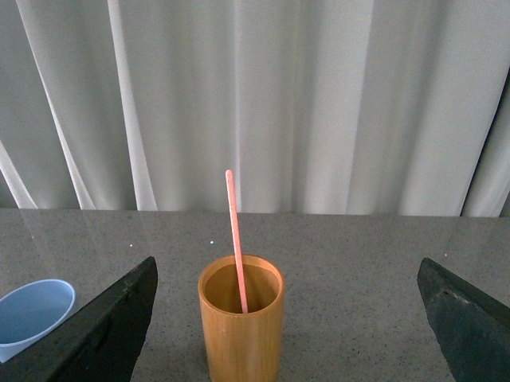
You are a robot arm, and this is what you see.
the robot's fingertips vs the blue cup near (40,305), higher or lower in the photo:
higher
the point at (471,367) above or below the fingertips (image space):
below
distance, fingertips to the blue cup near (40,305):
36.2 centimeters
